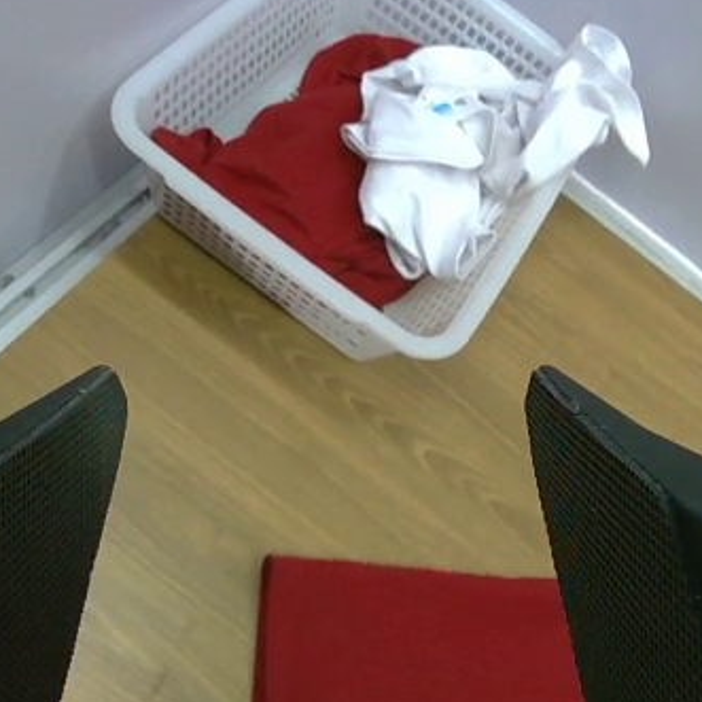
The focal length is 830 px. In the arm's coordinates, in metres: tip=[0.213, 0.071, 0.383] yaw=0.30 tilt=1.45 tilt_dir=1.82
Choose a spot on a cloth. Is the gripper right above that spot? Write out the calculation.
Cloth: at (399, 675)
Going straight down, the gripper lands at: (87, 667)
Error right in the picture ≈ 0.180 m
Error up in the picture ≈ 0.004 m
Picture right, in the arm's axes = (cos(yaw), sin(yaw)) = (cos(0.30), sin(0.30)) = (0.955, 0.296)
Picture up, in the arm's axes = (-sin(yaw), cos(yaw)) = (-0.296, 0.955)
Move = error right × picture right + error up × picture up = 0.180 × (0.955, 0.296) + 0.004 × (-0.296, 0.955) = (0.171, 0.057) m
Goal = tip + move = (0.213, 0.071) + (0.171, 0.057) = (0.384, 0.128) m
Length of the move = √(0.171² + 0.057²) = 0.180 m
Lined up (within 0.02 m)? 0.180 ≥ 0.02, so no
